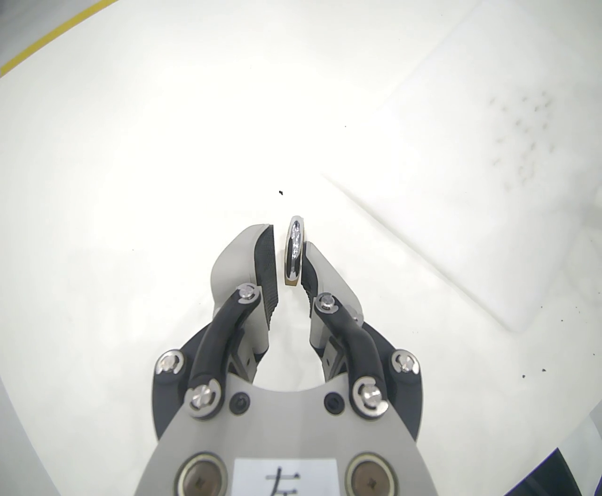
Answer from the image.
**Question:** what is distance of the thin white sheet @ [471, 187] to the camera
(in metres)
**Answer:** Its depth is about 0.179 m.

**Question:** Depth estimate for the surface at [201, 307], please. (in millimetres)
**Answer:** 170 mm from the camera.

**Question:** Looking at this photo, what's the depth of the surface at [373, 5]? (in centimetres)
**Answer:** 20.2 cm or so.

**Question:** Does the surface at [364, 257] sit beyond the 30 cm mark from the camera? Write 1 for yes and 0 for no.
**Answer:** 0

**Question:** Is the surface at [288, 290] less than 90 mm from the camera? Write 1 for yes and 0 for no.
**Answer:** 0

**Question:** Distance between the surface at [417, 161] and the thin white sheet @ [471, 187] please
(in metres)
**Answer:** Around 0.049 m.

